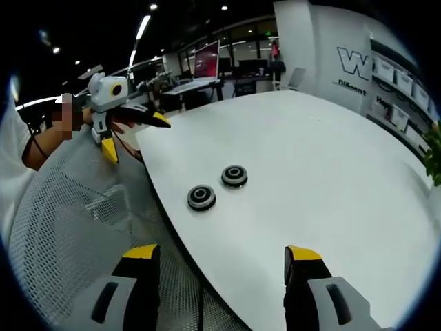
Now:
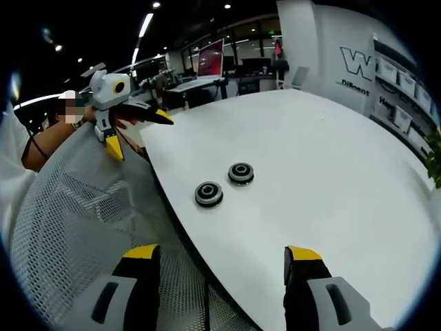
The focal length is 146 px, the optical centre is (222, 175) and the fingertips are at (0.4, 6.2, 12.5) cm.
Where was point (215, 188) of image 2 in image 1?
[207, 192]
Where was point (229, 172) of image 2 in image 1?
[222, 175]
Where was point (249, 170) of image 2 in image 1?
[242, 173]
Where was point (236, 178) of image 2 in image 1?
[229, 181]
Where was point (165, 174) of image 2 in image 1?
[159, 178]
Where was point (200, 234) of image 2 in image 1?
[193, 239]
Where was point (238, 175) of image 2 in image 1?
[231, 178]
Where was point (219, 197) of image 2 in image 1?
[212, 201]
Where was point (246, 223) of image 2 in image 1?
[239, 226]
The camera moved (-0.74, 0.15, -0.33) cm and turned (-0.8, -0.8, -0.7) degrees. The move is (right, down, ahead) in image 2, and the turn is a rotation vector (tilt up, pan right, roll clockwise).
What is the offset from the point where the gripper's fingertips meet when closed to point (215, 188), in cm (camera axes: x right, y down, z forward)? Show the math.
Same point in image 1: (207, 192)
Lens distortion: small
Corrected for the turn = (207, 192) rotated by (0.8, 0.8, 0.7) degrees = (209, 190)
Parallax in x = 209 - 215 = -6 px, too small to triangulate
Depth: about 22.5 cm
Right of the camera = (x - centre x) * depth / focal length = (215 - 222) * 22.5 / 146 = -1.1 cm
Down from the camera = (y - centre y) * depth / focal length = (188 - 175) * 22.5 / 146 = 2.0 cm
Offset = (right, down, depth) - fingertips = (-1.1, 2.0, 22.5) - (0.4, 6.2, 12.5) = (-1.5, -4.2, 10.0) cm
Is that point where the fingertips would close? no
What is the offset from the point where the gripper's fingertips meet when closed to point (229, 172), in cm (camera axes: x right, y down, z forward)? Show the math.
Same point in image 1: (222, 175)
Lens distortion: small
Corrected for the turn = (222, 175) rotated by (0.8, 0.8, 0.7) degrees = (224, 173)
Parallax in x = 224 - 229 = -5 px, too small to triangulate
Depth: about 25.2 cm
Right of the camera = (x - centre x) * depth / focal length = (229 - 222) * 25.2 / 146 = 1.2 cm
Down from the camera = (y - centre y) * depth / focal length = (172 - 175) * 25.2 / 146 = -0.5 cm
Offset = (right, down, depth) - fingertips = (1.2, -0.5, 25.2) - (0.4, 6.2, 12.5) = (0.8, -6.7, 12.7) cm
Is that point where the fingertips would close? no
